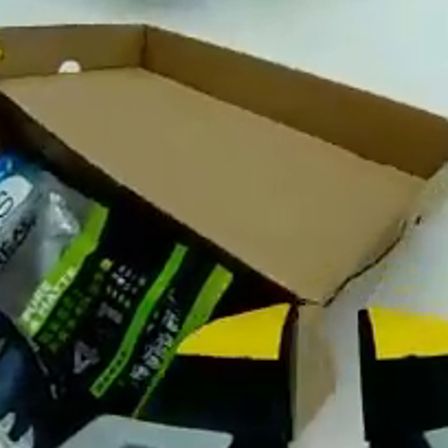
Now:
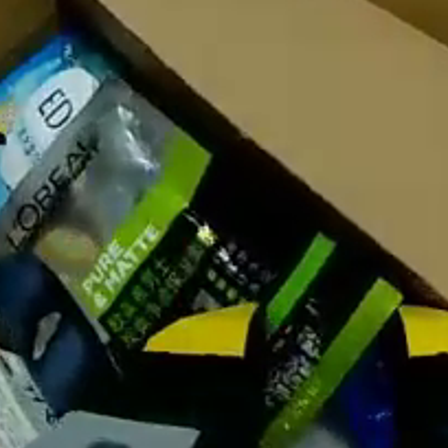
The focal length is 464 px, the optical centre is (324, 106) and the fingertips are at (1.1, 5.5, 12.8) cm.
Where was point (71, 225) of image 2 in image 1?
[15, 277]
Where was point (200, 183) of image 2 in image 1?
[103, 230]
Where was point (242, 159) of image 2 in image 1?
[131, 207]
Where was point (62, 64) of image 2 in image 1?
[5, 175]
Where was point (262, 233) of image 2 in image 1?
[143, 256]
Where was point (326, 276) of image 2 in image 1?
[182, 270]
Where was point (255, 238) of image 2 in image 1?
[139, 260]
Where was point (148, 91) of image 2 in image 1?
[70, 179]
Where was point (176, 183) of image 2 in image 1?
[89, 235]
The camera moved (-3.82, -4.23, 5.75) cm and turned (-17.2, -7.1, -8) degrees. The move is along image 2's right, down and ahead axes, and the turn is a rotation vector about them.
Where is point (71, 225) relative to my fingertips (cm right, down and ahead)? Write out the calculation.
Same point in image 1: (15, 277)
Lens distortion: too large to triangulate
Depth by eye ≈ 16.0 cm
Right of the camera ≈ -10.0 cm
Down from the camera ≈ 4.7 cm
From the fingertips = (right, down, depth) - fingertips = (-10.0, 4.7, 16.0) - (1.1, 5.5, 12.8) = (-11.1, -0.8, 3.2) cm
Is that point where the fingertips would close? no
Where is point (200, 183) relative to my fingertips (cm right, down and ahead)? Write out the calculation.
Same point in image 1: (103, 230)
Lens distortion: too large to triangulate
Depth by eye ≈ 15.2 cm
Right of the camera ≈ -4.2 cm
Down from the camera ≈ 2.6 cm
From the fingertips = (right, down, depth) - fingertips = (-4.2, 2.6, 15.2) - (1.1, 5.5, 12.8) = (-5.3, -2.9, 2.4) cm
Is that point where the fingertips would close? no
